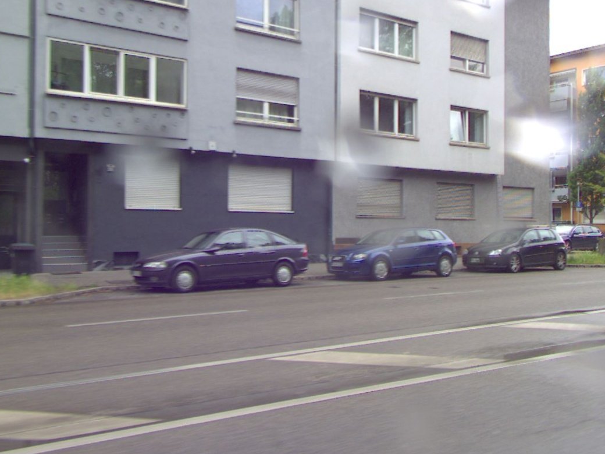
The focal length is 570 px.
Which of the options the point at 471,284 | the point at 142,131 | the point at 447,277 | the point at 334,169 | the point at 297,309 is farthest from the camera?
the point at 334,169

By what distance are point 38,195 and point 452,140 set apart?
53.4ft

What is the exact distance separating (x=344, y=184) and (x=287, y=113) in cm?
355

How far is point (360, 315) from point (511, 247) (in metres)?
12.5

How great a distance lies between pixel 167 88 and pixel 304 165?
5380 mm

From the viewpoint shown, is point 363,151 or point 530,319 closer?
point 530,319

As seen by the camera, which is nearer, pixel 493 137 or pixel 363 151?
pixel 363 151

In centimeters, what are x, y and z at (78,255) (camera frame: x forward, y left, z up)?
(1582, 637, -78)

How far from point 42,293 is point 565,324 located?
9067mm

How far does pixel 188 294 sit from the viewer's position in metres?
10.8

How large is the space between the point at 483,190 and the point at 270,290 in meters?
16.7

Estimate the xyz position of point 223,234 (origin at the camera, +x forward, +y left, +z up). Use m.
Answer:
(14.30, 2.00, -0.19)

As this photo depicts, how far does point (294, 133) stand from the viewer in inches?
764

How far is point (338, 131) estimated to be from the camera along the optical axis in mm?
20527

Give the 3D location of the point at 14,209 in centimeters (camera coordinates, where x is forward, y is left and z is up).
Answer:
(1561, 814, 47)

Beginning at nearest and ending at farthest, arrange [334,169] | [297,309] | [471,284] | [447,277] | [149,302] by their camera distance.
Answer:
[297,309], [149,302], [471,284], [447,277], [334,169]

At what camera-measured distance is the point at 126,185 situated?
16516 mm

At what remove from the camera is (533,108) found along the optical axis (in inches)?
1093

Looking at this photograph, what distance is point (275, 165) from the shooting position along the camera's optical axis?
64.5 ft

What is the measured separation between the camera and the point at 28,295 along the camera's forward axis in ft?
34.4

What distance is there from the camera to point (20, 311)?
8750 millimetres

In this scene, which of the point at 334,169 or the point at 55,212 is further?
the point at 334,169

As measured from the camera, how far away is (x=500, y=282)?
13.3 meters
